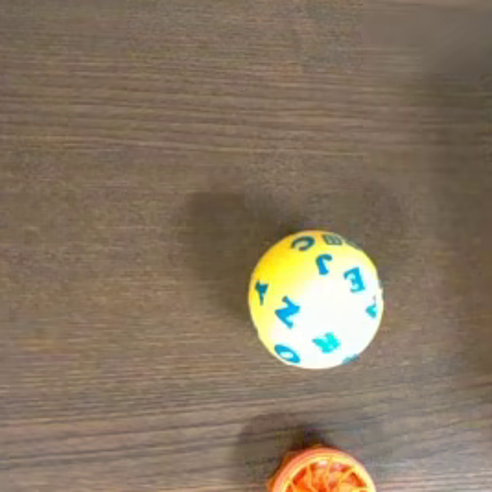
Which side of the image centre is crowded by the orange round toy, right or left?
right

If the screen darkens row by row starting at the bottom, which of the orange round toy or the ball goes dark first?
the orange round toy

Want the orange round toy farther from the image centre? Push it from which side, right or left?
left

